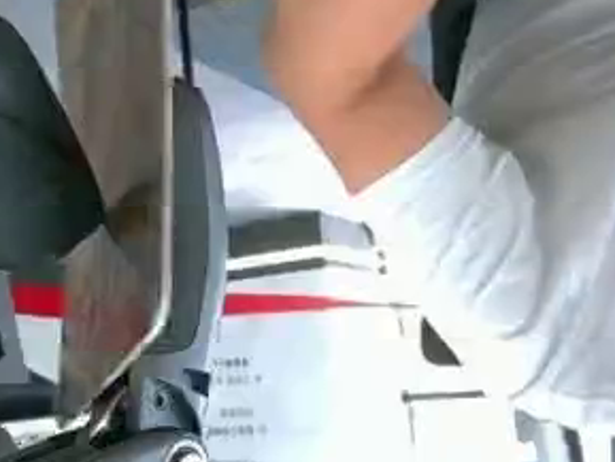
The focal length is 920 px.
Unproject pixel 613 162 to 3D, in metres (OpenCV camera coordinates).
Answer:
(0.220, -0.049, 0.759)

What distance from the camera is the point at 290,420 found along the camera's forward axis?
521.2 cm

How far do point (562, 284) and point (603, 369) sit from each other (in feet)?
0.244

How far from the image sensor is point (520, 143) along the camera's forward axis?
2.600ft

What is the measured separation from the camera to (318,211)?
18.092 feet

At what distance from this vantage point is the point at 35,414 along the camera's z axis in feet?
4.067

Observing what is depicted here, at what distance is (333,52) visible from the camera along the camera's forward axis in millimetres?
625

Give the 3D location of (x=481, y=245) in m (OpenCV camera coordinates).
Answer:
(0.123, 0.012, 0.731)

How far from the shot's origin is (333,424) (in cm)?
512.1

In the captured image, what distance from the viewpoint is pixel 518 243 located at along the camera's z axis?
74.1cm

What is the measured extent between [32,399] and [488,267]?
75.7 cm

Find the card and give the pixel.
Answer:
[118,84]

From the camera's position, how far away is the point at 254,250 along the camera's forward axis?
17.889 ft
